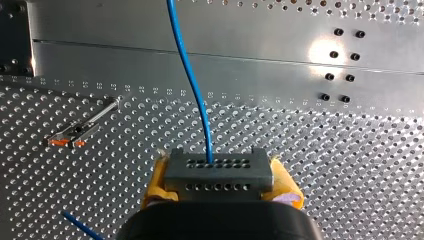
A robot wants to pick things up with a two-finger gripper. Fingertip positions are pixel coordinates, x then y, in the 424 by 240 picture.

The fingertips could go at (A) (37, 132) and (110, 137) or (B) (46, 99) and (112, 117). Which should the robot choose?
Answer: A

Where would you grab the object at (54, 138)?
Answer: [[43, 132], [104, 136]]

